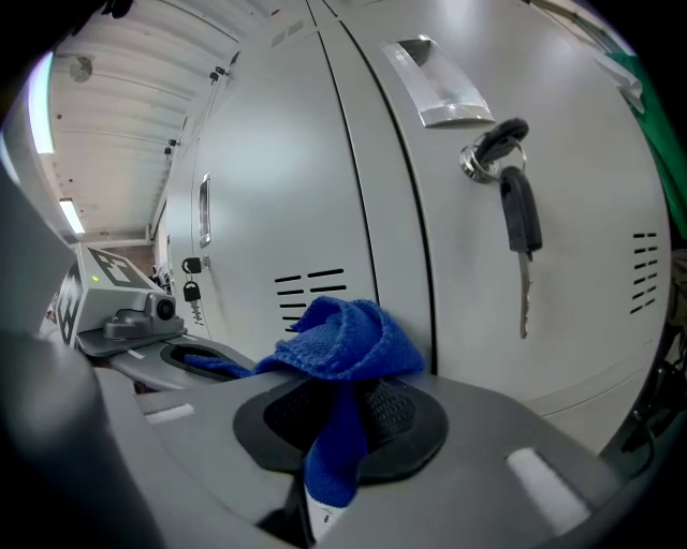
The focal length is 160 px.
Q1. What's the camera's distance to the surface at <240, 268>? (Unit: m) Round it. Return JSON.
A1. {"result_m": 0.15}

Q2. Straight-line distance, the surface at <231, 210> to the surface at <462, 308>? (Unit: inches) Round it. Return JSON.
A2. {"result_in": 9}

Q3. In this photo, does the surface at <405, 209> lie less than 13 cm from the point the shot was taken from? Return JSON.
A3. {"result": true}

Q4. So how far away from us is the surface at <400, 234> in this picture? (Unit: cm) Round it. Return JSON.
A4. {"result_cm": 8}

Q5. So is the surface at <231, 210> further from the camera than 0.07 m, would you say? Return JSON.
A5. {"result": true}

